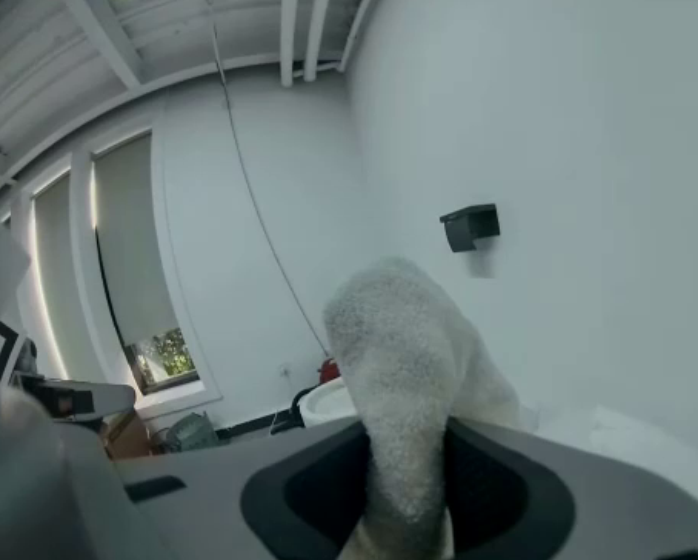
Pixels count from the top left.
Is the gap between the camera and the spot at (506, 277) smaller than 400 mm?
no

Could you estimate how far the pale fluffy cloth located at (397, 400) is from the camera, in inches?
3.4 in from the camera.

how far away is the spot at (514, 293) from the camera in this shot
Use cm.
Close to 59.5 cm.

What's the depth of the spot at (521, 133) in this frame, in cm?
Roughly 44.8 cm from the viewpoint.

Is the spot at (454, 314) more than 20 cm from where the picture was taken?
no

